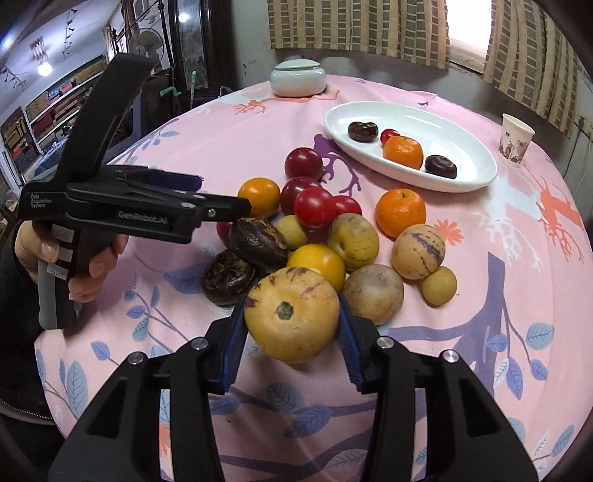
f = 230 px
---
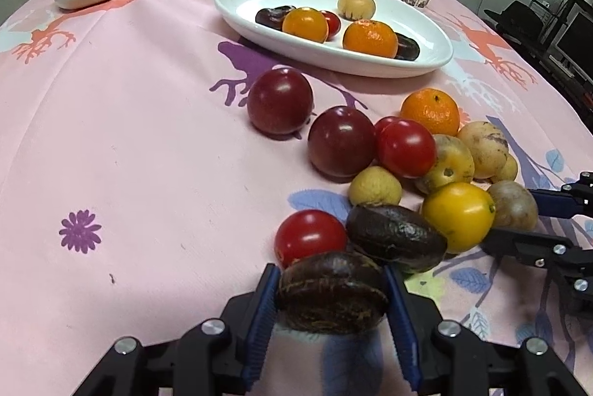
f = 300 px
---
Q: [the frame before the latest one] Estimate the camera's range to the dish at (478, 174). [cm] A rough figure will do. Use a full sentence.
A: Measured from the camera, the dish at (478, 174) is 22 cm away.
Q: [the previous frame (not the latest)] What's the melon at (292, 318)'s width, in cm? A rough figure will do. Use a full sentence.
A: Side to side, the width of the melon at (292, 318) is about 4 cm.
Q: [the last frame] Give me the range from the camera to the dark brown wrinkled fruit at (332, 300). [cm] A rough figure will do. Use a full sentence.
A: The picture puts the dark brown wrinkled fruit at (332, 300) at a depth of 10 cm.
